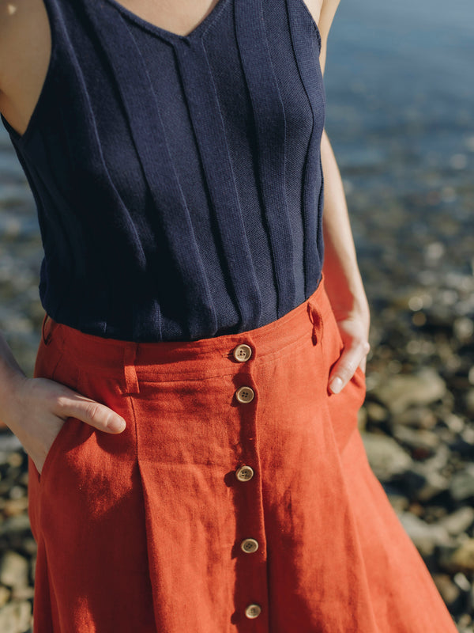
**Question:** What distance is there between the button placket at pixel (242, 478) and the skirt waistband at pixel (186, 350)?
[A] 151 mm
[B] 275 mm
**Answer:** [A] 151 mm

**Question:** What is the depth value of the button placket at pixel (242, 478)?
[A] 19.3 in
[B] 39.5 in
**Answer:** [B] 39.5 in

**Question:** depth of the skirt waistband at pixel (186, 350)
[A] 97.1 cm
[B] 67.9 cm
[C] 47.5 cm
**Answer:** [A] 97.1 cm

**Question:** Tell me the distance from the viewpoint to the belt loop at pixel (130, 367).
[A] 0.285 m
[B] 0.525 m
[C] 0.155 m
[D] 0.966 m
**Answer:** [D] 0.966 m

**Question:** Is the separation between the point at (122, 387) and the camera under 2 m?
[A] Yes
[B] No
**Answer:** [A] Yes

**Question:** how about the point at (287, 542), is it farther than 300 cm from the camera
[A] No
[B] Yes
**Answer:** [A] No

